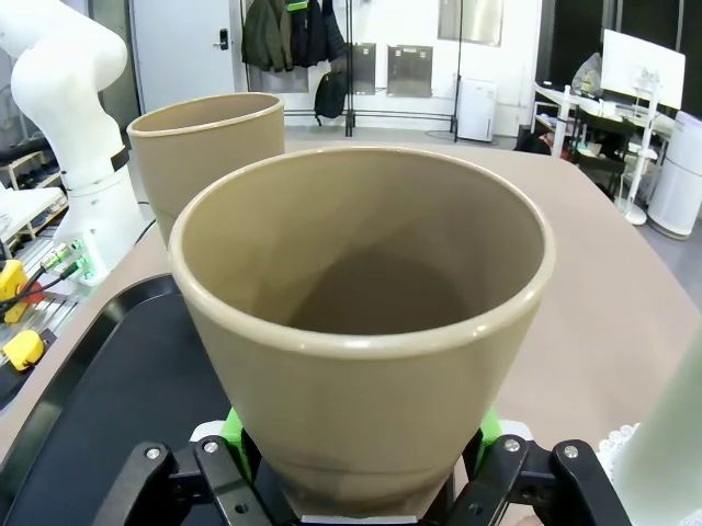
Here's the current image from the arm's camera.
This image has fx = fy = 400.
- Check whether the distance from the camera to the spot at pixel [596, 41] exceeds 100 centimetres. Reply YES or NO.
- YES
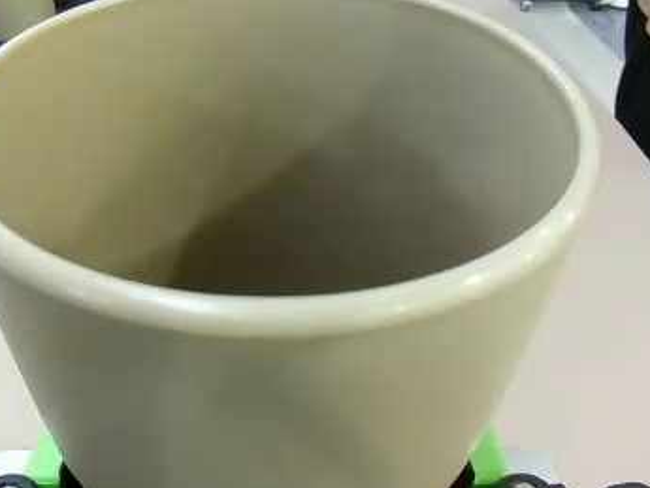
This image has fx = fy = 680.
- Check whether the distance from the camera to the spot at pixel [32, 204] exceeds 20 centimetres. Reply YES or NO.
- NO
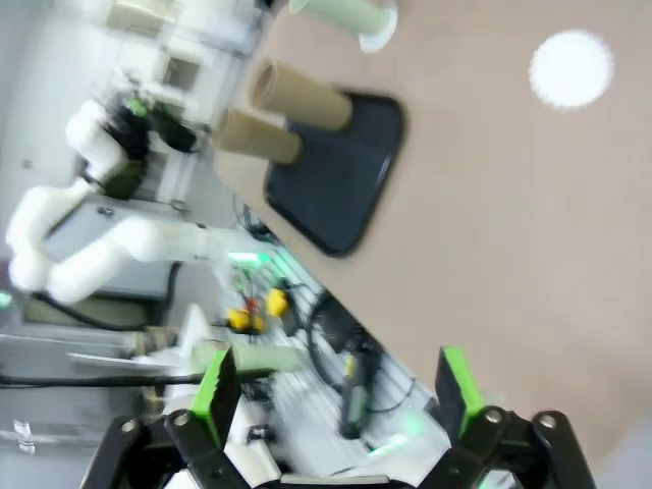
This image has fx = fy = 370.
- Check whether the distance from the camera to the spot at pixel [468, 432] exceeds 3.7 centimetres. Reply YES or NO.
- YES
